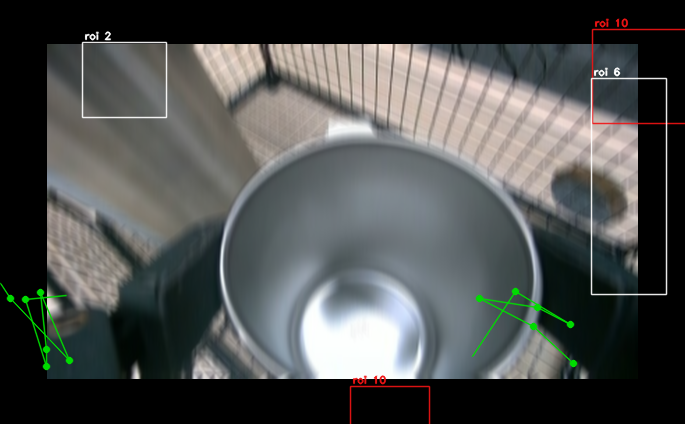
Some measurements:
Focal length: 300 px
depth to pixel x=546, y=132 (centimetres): 24.8
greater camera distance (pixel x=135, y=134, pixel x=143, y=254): pixel x=143, y=254
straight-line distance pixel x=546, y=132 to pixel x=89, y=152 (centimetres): 29.7
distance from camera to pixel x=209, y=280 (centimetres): 7.6
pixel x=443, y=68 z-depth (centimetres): 29.3
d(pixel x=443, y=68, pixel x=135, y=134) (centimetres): 27.6
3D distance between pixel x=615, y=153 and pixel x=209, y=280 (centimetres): 30.0
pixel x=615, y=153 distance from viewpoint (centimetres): 23.5
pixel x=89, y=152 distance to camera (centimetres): 10.3
